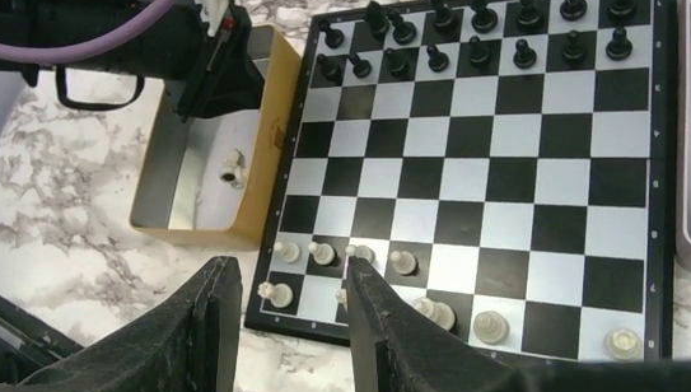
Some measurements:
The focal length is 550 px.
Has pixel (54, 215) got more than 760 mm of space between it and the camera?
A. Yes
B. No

B.

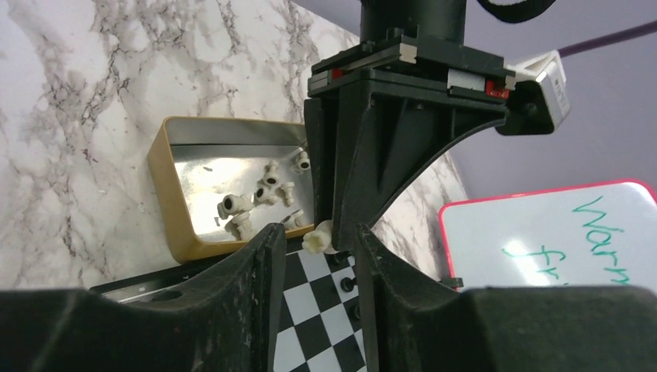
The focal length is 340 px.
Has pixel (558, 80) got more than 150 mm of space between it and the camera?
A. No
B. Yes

B.

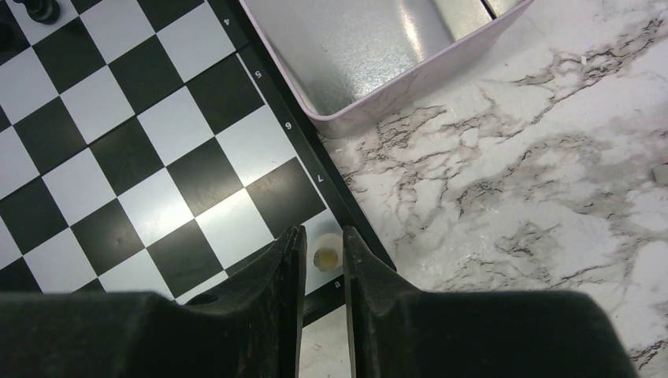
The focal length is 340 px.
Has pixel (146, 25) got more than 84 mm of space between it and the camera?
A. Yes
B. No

A.

